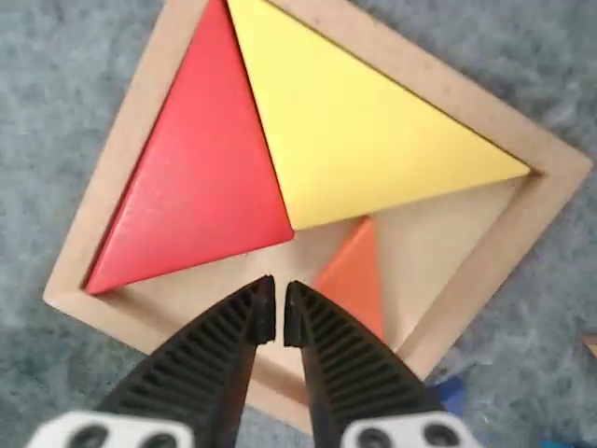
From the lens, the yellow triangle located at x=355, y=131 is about 0.12 meters away.
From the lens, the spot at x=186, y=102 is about 0.11 meters away.
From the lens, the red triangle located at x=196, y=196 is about 0.12 meters away.
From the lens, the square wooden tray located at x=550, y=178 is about 0.12 meters away.
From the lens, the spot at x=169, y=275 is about 0.14 meters away.
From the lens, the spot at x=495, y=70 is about 0.12 meters away.
